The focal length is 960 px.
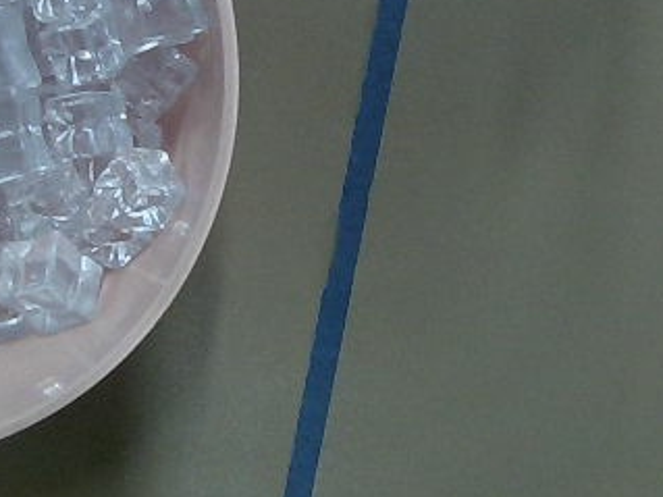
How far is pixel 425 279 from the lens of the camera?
1.128ft

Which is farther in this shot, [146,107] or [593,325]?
[593,325]

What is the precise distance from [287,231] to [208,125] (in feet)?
0.283

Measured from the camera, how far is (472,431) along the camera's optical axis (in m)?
0.353

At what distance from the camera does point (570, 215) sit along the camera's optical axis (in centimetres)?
34.3

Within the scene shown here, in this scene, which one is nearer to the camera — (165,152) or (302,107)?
(165,152)

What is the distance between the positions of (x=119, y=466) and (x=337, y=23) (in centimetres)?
17.7

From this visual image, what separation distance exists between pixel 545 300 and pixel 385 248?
0.195ft

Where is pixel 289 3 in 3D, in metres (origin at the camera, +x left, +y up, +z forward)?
(0.014, 0.084, 0.327)

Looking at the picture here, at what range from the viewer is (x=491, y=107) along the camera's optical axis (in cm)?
33.6

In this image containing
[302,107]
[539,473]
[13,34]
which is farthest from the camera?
[539,473]

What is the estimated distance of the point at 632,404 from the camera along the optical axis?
1.161 feet

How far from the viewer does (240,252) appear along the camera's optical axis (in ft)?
1.114

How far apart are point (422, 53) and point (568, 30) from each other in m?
0.050

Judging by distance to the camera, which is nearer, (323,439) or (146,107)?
(146,107)

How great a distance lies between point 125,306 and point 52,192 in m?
0.042

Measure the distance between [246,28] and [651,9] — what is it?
13.8 cm

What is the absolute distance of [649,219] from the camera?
34.4 cm

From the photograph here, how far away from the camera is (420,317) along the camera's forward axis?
346 mm

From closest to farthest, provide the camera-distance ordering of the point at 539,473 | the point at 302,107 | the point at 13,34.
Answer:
the point at 13,34, the point at 302,107, the point at 539,473

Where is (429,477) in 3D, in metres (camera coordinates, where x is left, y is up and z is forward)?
(-0.035, -0.083, 0.355)

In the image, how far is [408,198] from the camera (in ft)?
1.113

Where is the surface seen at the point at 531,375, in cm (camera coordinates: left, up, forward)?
(-7.1, -4.5, 35.1)
